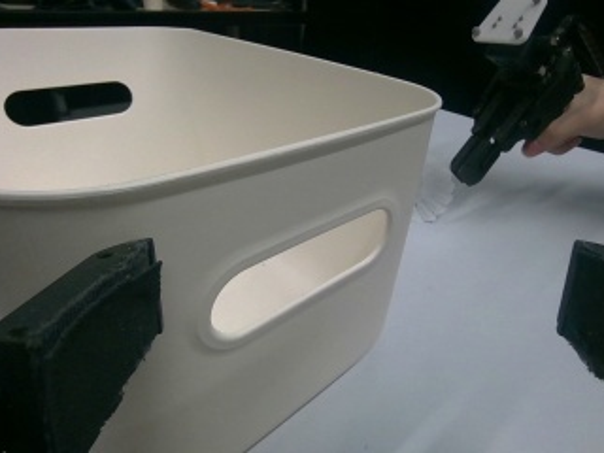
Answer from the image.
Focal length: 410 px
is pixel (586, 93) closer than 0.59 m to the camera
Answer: yes
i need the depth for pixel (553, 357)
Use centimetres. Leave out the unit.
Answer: 23.8
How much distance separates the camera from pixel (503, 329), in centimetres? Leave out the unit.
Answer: 25.8
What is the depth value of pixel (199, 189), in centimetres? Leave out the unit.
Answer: 10.1
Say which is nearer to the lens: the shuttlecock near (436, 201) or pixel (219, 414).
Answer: pixel (219, 414)
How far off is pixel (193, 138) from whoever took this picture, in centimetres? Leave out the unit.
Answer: 34.2
